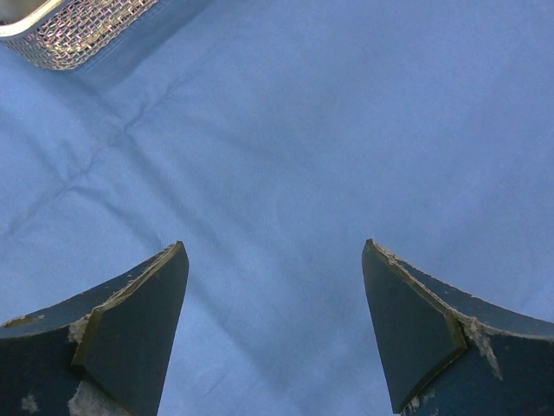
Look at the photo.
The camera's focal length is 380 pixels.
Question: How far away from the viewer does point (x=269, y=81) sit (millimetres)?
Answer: around 283 millimetres

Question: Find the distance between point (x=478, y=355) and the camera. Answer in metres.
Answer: around 0.064 metres

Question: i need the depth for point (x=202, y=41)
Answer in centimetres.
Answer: around 28.3 centimetres

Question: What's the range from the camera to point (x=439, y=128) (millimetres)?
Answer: around 289 millimetres

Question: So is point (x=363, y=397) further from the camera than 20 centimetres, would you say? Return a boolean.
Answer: true

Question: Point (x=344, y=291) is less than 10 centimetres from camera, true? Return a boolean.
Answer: false

